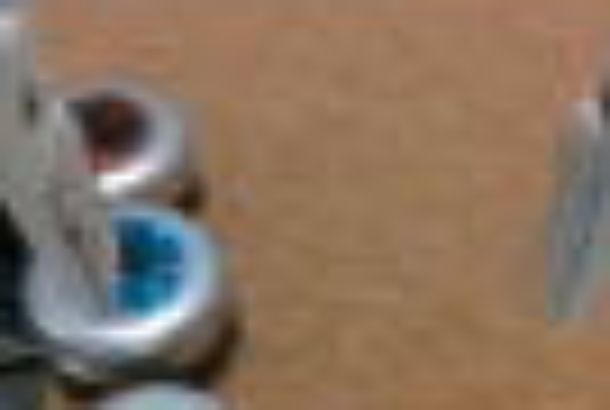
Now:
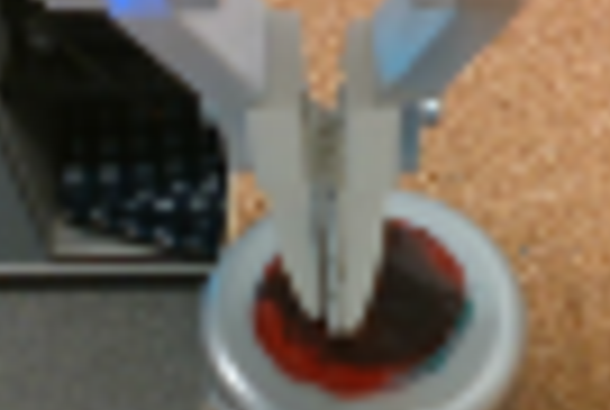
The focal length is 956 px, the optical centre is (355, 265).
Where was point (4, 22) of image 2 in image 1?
out of view
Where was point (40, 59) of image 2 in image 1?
out of view
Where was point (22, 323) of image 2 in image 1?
out of view
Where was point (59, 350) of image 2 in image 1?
out of view
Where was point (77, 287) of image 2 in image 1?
out of view
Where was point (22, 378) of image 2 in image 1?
out of view
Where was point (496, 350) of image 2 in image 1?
[170, 141]
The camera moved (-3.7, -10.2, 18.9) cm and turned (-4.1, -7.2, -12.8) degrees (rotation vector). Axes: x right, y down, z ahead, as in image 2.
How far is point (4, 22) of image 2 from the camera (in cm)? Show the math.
In image 1: out of view, so can't triangulate
Depth ≈ 167.5 cm
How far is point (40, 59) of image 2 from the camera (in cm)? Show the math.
In image 1: out of view, so can't triangulate
Depth ≈ 174.6 cm
